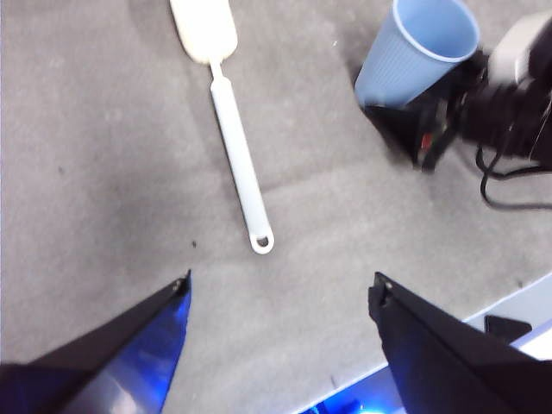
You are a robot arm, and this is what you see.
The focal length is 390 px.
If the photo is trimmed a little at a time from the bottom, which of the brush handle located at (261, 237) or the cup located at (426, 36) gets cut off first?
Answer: The brush handle.
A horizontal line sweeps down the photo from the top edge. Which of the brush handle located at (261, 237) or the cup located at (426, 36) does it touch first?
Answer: The cup.
